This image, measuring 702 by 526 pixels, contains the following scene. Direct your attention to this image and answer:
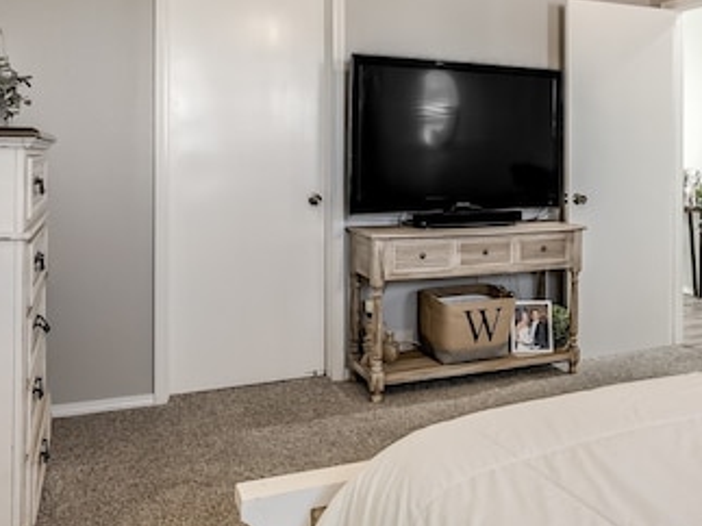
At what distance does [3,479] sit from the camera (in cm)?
201

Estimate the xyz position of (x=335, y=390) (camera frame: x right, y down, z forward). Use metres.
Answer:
(-0.05, 0.61, 3.59)

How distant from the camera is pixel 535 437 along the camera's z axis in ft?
3.44

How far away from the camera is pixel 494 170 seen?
364 centimetres

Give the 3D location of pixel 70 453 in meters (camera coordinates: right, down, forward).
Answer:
(-1.05, 0.71, 3.01)

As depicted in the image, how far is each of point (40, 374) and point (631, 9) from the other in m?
3.40

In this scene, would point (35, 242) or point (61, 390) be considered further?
point (61, 390)

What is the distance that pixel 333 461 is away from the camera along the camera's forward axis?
109 inches

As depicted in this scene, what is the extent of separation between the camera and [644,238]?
394 cm

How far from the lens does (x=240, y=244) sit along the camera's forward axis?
11.8 feet

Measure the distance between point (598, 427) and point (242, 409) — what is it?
97.8 inches

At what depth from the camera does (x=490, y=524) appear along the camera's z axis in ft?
2.82

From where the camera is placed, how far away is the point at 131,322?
345cm

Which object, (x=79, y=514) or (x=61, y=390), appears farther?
(x=61, y=390)

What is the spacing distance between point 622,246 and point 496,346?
106 cm

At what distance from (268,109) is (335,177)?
18.8 inches

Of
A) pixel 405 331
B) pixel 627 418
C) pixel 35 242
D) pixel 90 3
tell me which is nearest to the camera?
pixel 627 418

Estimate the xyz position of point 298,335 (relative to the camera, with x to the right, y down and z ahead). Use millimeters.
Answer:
(-244, 355, 3743)

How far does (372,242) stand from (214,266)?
811 millimetres

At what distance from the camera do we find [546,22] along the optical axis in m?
3.85

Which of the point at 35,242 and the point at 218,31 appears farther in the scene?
the point at 218,31

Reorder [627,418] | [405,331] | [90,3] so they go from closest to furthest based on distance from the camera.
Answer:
[627,418], [90,3], [405,331]

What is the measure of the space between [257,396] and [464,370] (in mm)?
990
